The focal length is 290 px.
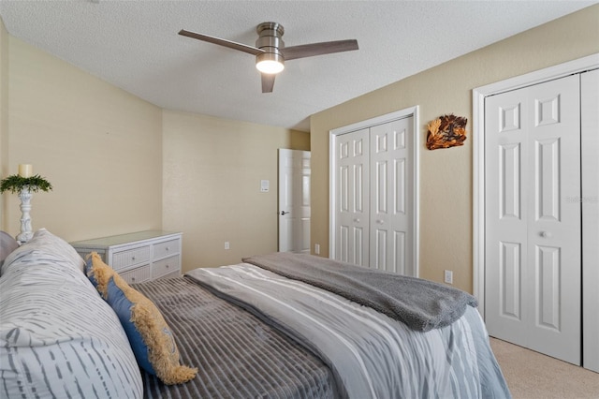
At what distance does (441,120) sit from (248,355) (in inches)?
106

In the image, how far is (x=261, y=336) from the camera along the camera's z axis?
3.73 ft

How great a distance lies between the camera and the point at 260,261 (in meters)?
2.17

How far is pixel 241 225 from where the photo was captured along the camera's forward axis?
4.77 m

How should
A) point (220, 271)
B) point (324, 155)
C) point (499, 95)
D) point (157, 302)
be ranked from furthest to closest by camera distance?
point (324, 155) > point (499, 95) > point (220, 271) > point (157, 302)

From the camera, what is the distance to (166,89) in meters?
3.34

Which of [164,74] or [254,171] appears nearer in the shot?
[164,74]

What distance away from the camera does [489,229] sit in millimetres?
2490

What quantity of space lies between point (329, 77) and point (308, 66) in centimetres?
36

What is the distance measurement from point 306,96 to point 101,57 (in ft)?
6.94

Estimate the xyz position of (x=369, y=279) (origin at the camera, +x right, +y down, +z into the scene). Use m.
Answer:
(0.41, 0.47, 1.69)

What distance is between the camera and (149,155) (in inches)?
149

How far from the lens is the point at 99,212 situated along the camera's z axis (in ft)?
9.96

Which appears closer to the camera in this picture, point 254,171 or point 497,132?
point 497,132

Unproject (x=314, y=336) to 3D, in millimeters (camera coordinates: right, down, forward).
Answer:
(58, 512, 1074)

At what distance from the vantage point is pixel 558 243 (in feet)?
6.91

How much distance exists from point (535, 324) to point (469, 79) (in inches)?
82.5

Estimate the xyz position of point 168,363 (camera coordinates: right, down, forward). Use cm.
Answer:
(-38, 48, 84)

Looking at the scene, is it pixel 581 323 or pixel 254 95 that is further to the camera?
pixel 254 95

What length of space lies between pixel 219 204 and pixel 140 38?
2638mm

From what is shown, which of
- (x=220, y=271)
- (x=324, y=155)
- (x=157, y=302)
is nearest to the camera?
(x=157, y=302)

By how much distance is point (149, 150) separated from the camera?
149 inches

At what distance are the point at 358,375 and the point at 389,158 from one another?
2.74 metres
